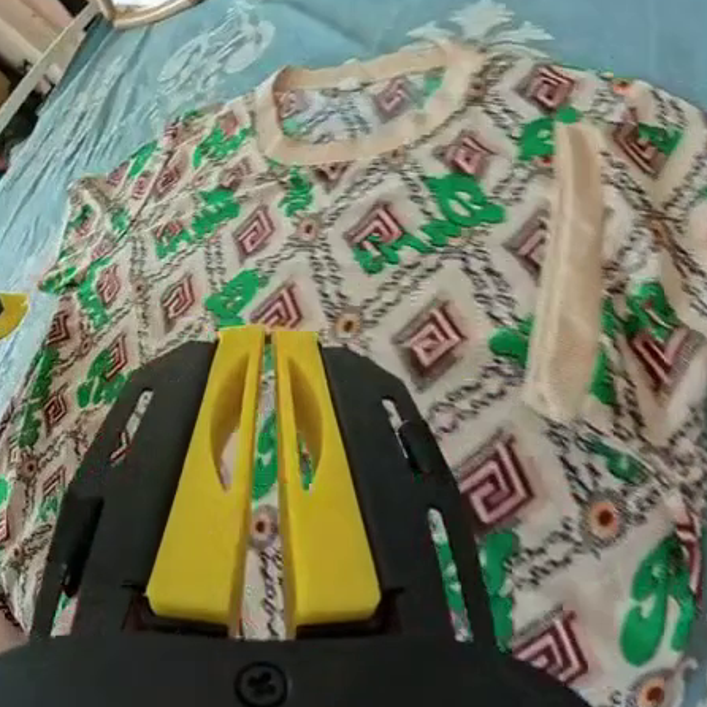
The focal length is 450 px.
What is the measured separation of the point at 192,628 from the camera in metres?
0.055

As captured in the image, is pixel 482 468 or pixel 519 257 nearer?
pixel 482 468

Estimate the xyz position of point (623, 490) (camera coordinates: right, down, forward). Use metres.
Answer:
(0.107, 0.052, 0.154)

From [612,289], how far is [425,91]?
0.594 feet

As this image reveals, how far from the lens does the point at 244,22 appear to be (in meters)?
0.429

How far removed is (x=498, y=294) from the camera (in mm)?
207

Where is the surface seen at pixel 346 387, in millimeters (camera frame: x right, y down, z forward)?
(-1, 7, 98)

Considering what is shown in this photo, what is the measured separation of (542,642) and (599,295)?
0.470ft

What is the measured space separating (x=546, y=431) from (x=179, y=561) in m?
0.155

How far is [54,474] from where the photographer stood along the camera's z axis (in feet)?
0.917

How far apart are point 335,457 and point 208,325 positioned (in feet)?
0.701

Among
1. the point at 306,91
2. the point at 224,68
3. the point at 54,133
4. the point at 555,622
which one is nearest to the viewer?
the point at 555,622

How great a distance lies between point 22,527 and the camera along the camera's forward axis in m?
0.266

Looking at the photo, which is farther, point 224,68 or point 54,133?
point 54,133

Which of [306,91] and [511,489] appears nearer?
[511,489]

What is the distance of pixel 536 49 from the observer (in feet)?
0.810

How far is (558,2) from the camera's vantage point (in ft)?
0.828

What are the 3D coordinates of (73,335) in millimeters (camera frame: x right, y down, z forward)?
(-241, -16, 334)

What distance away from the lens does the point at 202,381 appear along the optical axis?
0.093 meters

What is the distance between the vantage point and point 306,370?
0.335 feet

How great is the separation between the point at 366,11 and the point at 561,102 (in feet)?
0.723

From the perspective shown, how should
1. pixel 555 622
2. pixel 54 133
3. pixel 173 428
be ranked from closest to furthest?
pixel 173 428, pixel 555 622, pixel 54 133

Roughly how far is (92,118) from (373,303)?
594 mm
